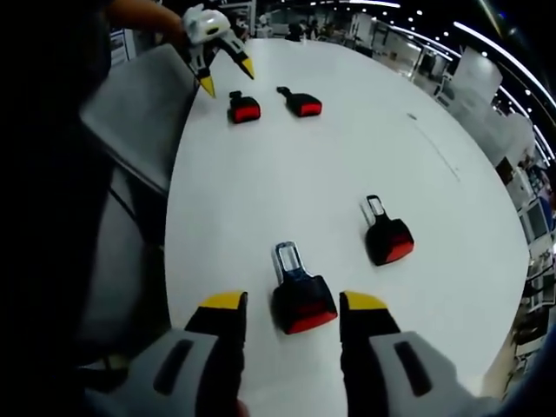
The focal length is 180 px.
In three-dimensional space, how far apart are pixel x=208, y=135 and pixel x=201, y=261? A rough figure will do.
I get 21 centimetres.
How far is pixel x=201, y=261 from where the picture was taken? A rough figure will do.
Roughly 17 centimetres from the viewpoint.
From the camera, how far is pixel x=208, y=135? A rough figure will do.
It's roughly 27 centimetres from the lens.
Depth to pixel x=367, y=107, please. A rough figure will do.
That's 37 centimetres.
